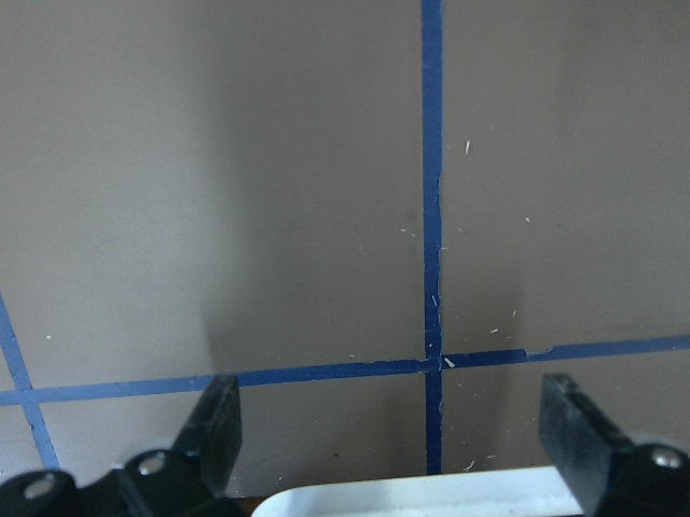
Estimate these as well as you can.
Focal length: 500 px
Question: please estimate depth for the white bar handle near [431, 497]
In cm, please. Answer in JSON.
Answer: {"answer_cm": 14.6}

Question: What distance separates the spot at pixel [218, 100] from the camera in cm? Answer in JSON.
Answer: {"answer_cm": 24.2}

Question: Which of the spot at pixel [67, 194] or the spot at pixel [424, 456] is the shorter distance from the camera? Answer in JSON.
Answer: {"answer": "spot at pixel [67, 194]"}

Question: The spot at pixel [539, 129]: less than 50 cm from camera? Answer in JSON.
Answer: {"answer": true}

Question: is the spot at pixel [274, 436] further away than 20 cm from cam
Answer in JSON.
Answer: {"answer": true}

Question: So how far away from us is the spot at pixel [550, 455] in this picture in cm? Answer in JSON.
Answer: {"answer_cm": 13.6}

